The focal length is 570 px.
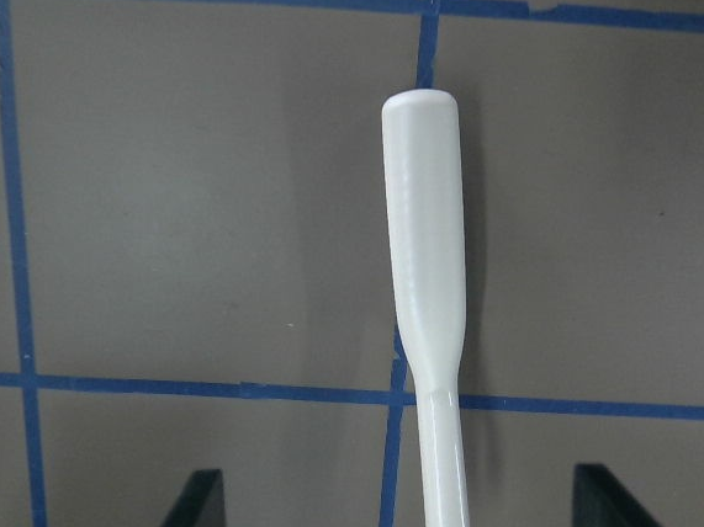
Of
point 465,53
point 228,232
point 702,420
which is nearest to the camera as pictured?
point 465,53

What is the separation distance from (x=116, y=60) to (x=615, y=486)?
0.325 meters

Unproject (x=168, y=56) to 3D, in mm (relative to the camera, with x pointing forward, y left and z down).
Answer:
(328, 105, -119)

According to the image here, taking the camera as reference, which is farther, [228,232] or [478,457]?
[478,457]

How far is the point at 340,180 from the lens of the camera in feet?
1.125

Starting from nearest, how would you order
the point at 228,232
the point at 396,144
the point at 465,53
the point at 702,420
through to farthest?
the point at 396,144
the point at 465,53
the point at 228,232
the point at 702,420

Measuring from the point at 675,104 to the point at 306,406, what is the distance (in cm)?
29.3

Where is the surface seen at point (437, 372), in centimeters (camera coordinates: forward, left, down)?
(31.0, -4.6, 6.0)

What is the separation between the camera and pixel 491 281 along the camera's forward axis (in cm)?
35.6

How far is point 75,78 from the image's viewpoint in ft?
1.084

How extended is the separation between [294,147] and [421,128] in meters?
0.089

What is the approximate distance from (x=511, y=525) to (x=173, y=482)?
0.234 meters

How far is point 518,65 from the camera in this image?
0.329 metres

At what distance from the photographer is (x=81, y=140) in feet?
1.110

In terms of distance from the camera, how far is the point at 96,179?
343mm

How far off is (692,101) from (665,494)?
0.858ft

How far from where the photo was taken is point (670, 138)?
0.337 metres

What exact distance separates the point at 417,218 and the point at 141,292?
18.3cm

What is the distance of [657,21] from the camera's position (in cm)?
32.3

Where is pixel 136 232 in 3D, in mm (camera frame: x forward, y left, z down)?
(350, 132, -19)

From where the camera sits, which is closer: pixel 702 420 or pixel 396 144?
pixel 396 144

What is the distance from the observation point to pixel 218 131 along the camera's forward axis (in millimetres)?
337
